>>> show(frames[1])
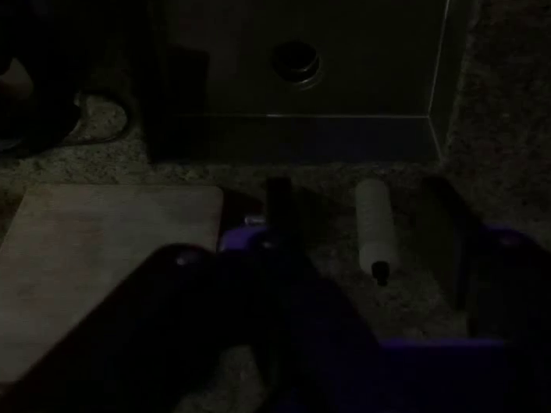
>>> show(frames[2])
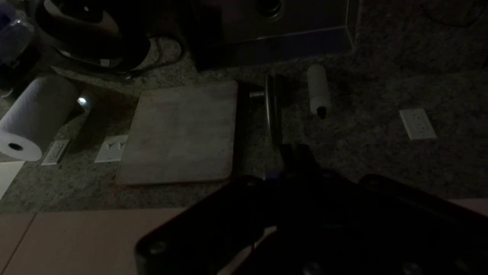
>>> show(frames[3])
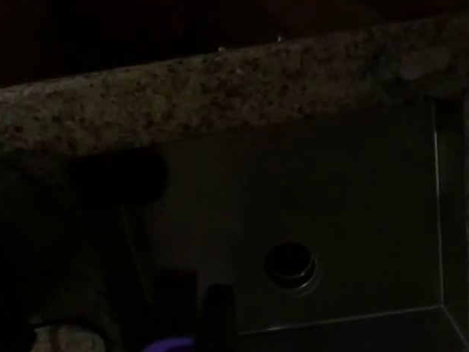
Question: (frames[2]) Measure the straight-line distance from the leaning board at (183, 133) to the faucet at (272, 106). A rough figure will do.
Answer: 377 millimeters

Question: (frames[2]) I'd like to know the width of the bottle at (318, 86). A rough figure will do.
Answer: 62 millimeters

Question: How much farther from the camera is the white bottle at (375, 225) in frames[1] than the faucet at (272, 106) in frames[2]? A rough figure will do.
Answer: 275 millimeters

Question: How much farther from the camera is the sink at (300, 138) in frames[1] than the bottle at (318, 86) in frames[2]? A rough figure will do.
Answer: 220 millimeters

